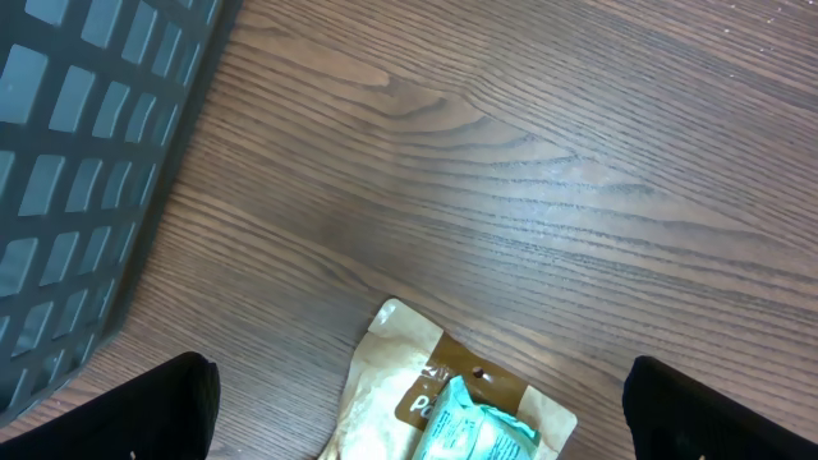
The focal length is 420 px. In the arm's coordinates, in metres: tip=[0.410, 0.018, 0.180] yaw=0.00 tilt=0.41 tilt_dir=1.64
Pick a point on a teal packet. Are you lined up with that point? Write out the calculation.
Teal packet: at (473, 432)
Spot straight below the gripper: (418, 269)
Offset right in the image ≈ 0.035 m
Offset up in the image ≈ -0.094 m
Image right, in the arm's axes = (cos(yaw), sin(yaw)) = (cos(0.00), sin(0.00)) = (1.000, 0.000)
Image up, in the arm's axes = (-sin(yaw), cos(yaw)) = (0.000, 1.000)
Move = offset right × image right + offset up × image up = 0.035 × (1.000, 0.000) + (-0.094) × (0.000, 1.000) = (0.035, -0.094) m
New position = tip + move = (0.410, 0.018) + (0.035, -0.094) = (0.445, -0.076) m
Length of the move = √(0.035² + (-0.094)²) = 0.100 m
Lined up (within 0.02 m)? 0.100 ≥ 0.02, so no
